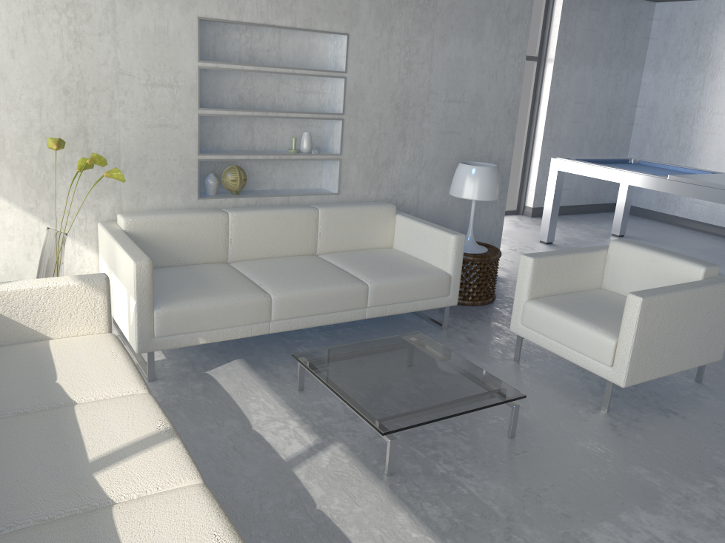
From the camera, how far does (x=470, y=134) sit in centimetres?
469

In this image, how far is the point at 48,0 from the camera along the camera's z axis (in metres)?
3.13

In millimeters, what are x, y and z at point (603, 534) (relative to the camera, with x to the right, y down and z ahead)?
(820, 897, 2234)

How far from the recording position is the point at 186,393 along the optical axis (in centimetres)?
298

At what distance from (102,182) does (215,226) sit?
24.7 inches

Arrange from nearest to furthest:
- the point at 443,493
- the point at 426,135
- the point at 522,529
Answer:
the point at 522,529, the point at 443,493, the point at 426,135

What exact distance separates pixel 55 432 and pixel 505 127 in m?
3.84

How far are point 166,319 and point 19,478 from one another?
1.33 metres

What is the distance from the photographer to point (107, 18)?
129 inches

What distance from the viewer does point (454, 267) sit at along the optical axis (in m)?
3.85

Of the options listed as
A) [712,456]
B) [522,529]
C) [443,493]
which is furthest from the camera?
[712,456]

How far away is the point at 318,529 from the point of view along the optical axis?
2159mm

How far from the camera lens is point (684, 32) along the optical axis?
24.4ft

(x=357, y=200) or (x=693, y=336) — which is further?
(x=357, y=200)

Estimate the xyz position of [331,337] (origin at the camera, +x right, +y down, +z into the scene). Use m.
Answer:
(-0.18, 0.38, 3.73)

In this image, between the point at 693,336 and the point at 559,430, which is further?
the point at 693,336

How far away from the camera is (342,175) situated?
424 centimetres

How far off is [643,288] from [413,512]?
1961mm

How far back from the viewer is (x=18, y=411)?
80.1 inches

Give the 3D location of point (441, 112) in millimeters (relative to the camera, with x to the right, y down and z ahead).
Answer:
(544, -1095, 4505)

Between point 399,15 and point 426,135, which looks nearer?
point 399,15

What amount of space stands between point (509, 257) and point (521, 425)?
302 centimetres

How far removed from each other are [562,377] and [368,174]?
5.93 feet
